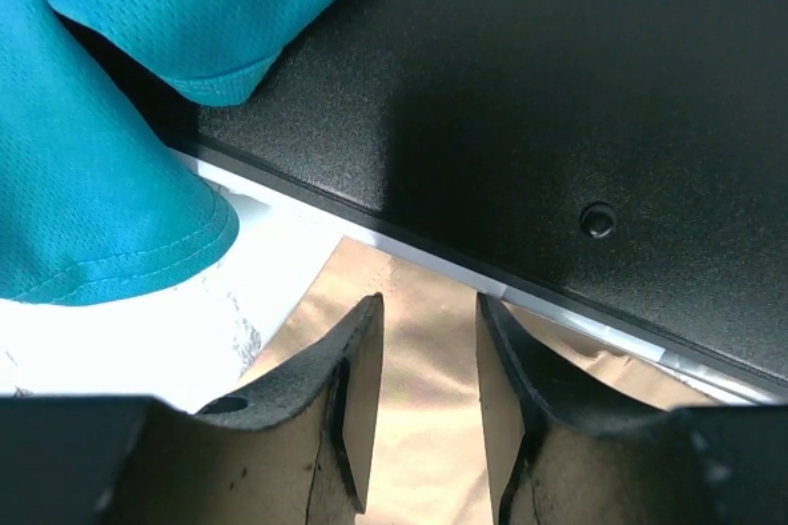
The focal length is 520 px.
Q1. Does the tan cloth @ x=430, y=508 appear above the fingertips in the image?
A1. no

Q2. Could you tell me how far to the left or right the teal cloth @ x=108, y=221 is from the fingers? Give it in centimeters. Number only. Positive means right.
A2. -7.6

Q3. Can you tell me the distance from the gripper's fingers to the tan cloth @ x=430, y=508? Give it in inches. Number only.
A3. 4.0

